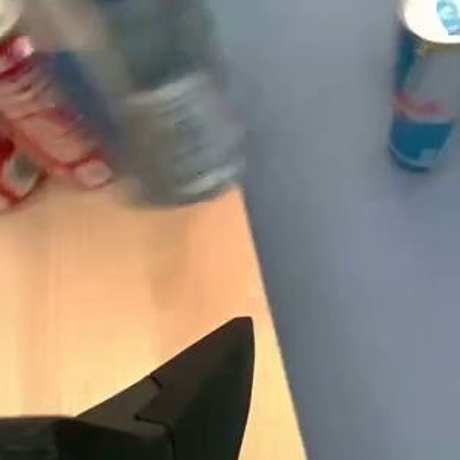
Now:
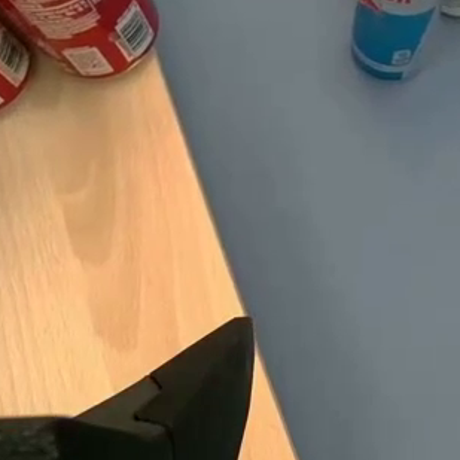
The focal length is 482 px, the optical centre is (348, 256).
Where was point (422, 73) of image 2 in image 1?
[447, 167]
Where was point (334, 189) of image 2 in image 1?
[366, 261]
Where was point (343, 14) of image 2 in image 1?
[383, 116]
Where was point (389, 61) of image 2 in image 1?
[418, 158]
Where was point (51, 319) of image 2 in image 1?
[125, 351]
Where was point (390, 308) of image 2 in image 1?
[409, 368]
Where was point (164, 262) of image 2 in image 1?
[220, 312]
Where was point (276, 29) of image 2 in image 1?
[327, 126]
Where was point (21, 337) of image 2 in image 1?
[100, 364]
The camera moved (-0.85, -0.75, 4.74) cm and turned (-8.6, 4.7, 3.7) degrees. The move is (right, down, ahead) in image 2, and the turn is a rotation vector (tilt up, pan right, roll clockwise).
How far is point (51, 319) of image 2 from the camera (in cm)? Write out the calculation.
Match in image 1: (125, 351)
Lens distortion: small
With the camera's turn undone = (125, 351) rotated by (8.6, -4.7, -3.7) degrees = (85, 296)
Parallax in x = 85 - 51 = 34 px
Pixels from centre = 85 - 348 = -263 px
Depth = (focal length * move right - pixels from centre * move ahead) / parallax = (482 * (-0.85) - (-263) * 4.74) / 34 = (-409.7 - (-1246.62)) / 34 = 836.92 / 34 = 24.6 cm
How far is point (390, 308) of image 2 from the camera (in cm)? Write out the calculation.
Match in image 1: (409, 368)
Lens distortion: small
With the camera's turn undone = (409, 368) rotated by (8.6, -4.7, -3.7) degrees = (373, 290)
Parallax in y = 290 - 308 = -18 px
Pixels from centre = 290 - 256 = 34 px
Depth = (focal length * move down - pixels from centre * move ahead) / parallax = (482 * (-0.75) - 34 * 4.74) / (-18) = (-361.5 - 161.16) / (-18) = -522.66 / (-18) = 29.0 cm
